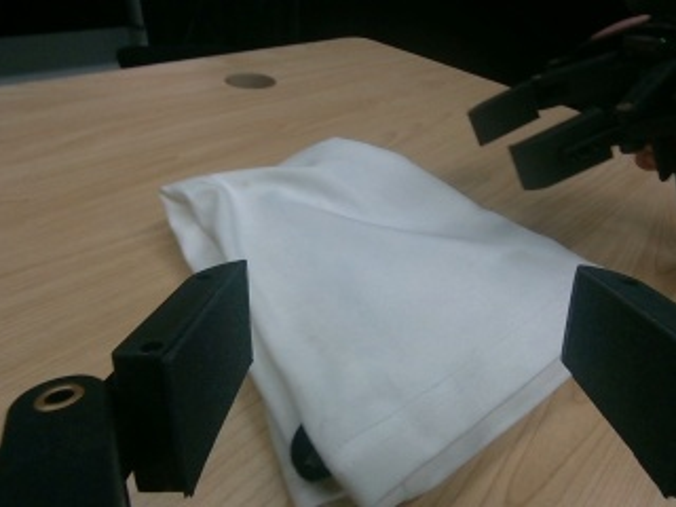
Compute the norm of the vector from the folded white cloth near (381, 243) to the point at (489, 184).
15.4 cm
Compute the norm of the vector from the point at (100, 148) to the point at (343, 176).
18.2 cm
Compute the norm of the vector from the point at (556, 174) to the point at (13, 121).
37.0 cm
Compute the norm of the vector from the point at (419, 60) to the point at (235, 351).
57.1 cm
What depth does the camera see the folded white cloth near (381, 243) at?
21.3 cm
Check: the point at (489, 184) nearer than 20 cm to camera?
nope
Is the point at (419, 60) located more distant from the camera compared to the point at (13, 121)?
yep
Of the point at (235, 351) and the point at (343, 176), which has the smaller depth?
the point at (235, 351)
